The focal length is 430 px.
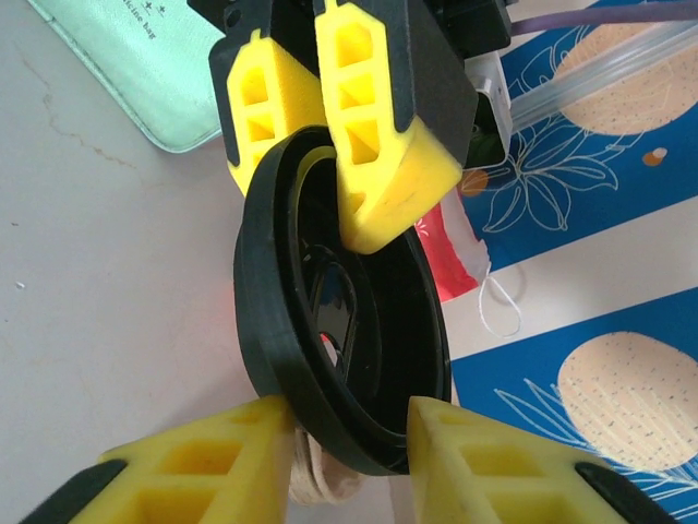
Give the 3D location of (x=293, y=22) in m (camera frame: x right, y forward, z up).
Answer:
(-0.016, 0.129, 0.072)

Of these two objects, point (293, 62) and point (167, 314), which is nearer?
point (293, 62)

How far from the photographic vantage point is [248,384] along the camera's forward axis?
46.9 cm

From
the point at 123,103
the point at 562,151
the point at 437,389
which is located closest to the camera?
the point at 437,389

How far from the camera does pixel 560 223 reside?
69.6cm

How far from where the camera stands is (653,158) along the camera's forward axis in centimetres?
65.6

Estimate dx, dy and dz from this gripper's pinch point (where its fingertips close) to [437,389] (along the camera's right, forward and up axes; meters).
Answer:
(0.026, 0.036, -0.005)

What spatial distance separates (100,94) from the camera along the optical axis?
44.3 centimetres

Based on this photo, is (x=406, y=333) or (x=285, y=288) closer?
(x=285, y=288)

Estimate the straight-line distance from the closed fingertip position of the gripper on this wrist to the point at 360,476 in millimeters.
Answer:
404

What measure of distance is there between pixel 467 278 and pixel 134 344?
0.31 meters

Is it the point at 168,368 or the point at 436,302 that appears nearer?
the point at 436,302

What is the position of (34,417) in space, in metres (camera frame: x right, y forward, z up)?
(-0.210, 0.284, -0.104)

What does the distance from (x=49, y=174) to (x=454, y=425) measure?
0.41 m

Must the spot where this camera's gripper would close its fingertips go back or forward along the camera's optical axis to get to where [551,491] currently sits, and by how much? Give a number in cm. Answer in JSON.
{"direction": "back", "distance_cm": 3.6}

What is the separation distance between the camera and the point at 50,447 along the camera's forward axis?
0.939ft

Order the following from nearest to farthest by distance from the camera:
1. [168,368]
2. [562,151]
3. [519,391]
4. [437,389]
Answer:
1. [437,389]
2. [168,368]
3. [519,391]
4. [562,151]

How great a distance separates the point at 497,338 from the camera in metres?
0.68

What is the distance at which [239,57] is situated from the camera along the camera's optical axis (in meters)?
0.12

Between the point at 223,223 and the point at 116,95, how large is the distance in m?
0.18

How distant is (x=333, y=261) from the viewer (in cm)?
12.8

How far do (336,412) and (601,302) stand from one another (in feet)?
2.16

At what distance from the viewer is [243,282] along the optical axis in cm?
8.1

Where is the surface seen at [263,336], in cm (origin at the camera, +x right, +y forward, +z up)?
(-1.5, 7.9, -1.4)

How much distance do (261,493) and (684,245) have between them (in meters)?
0.72

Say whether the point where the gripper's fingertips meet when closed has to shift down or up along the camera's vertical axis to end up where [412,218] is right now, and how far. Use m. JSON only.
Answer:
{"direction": "up", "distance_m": 0.046}

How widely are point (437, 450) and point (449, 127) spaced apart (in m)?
0.08
